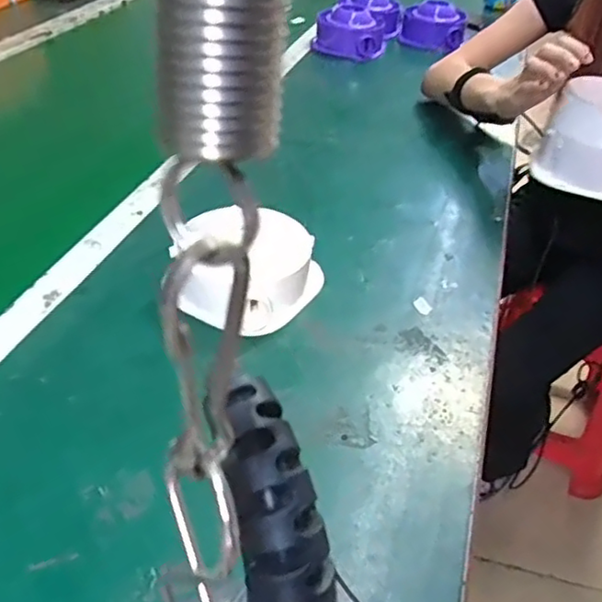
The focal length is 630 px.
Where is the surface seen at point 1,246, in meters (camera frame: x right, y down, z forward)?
(-0.474, -0.085, 1.043)

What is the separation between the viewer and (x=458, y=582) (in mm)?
397

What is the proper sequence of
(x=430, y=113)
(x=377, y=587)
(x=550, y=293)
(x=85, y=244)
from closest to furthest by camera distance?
(x=377, y=587) → (x=85, y=244) → (x=430, y=113) → (x=550, y=293)

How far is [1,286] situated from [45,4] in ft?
2.050

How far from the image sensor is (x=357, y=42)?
3.768ft

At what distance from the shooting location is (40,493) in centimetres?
44.0

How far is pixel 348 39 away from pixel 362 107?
0.237 m

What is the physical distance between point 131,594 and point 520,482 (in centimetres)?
103.6

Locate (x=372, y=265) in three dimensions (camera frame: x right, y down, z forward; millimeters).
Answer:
(77, -37, 667)

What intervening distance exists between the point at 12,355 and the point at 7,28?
0.934 m

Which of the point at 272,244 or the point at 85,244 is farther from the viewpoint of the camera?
the point at 85,244

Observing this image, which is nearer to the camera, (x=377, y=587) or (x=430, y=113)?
(x=377, y=587)

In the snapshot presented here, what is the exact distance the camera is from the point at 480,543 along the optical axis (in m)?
1.184

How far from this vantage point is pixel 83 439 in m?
0.479

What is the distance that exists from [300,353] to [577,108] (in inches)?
16.80

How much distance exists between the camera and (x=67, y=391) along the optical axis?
0.516m

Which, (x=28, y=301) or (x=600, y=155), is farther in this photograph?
(x=600, y=155)

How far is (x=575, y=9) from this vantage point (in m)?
0.899

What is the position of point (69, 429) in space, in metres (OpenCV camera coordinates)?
(-0.174, 0.097, 0.485)

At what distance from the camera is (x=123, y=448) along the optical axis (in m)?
0.475

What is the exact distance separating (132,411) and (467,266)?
36.8cm

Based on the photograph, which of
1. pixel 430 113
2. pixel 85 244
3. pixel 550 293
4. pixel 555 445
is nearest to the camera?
pixel 85 244

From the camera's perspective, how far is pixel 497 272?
0.669 metres
